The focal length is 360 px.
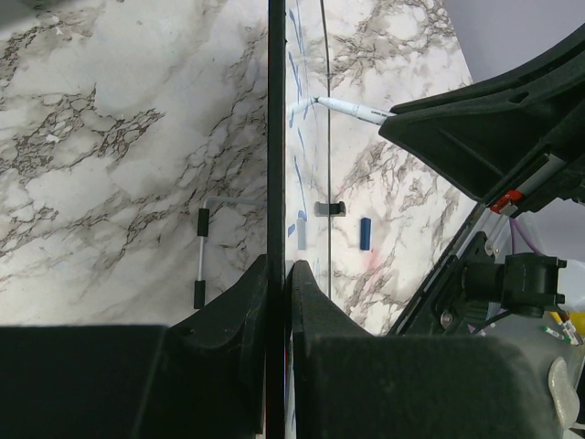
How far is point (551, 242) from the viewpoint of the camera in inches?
30.90

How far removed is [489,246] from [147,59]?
0.622 m

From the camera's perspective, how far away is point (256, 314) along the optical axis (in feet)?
0.288

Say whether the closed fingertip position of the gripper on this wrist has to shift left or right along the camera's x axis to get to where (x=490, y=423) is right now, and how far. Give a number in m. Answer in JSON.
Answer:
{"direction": "right", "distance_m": 0.022}

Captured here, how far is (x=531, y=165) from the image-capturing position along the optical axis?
0.641ft

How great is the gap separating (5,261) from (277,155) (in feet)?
0.819

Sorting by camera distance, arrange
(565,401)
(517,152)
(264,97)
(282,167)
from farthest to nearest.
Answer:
(565,401) → (264,97) → (517,152) → (282,167)

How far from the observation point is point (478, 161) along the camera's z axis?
22.0 cm

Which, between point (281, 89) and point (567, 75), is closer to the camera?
point (281, 89)

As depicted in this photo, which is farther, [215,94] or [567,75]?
[215,94]

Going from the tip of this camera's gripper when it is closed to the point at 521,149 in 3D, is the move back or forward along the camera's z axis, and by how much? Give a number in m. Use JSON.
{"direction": "forward", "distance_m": 0.053}

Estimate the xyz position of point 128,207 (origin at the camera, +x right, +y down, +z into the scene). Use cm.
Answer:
(-14.2, -1.4, 30.3)

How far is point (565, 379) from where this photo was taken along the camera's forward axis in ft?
2.604

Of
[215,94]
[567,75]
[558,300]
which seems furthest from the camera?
[558,300]

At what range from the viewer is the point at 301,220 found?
6.12 inches

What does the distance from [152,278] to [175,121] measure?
0.145 meters

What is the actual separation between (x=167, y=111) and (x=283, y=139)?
25.1 centimetres

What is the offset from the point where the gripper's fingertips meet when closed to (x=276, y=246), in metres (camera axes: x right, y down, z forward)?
(0.001, -0.012, -0.037)

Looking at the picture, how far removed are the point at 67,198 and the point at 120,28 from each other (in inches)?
6.07

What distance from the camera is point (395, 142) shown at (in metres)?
0.242

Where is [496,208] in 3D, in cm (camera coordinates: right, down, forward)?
(12.5, -0.9, 22.0)

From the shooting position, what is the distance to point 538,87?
0.595 feet

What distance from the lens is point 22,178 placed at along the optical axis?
261 mm

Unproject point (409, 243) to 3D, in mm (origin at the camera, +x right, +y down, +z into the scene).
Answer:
(168, 29, 526)

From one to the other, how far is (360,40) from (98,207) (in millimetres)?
397

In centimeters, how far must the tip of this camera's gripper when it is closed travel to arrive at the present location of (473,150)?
14.8

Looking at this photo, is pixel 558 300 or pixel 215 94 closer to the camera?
pixel 215 94
